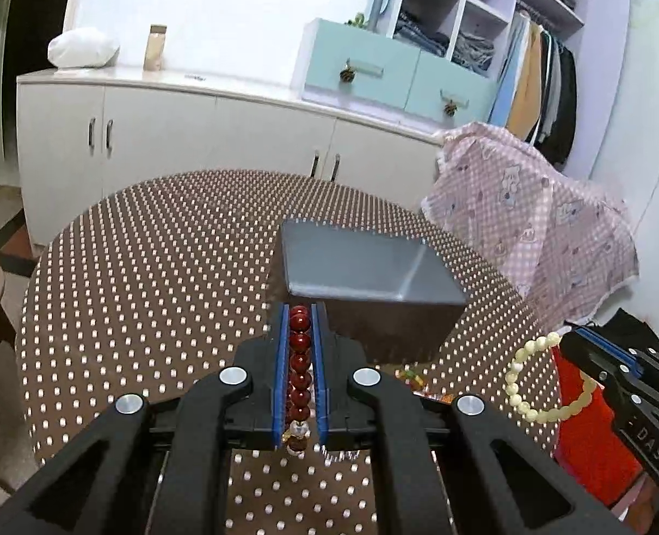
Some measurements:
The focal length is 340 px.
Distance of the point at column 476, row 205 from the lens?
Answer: 101.4 cm.
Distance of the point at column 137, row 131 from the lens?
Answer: 85.3 cm.
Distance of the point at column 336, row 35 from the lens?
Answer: 88.3 cm.
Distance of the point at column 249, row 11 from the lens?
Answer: 104.7 cm.
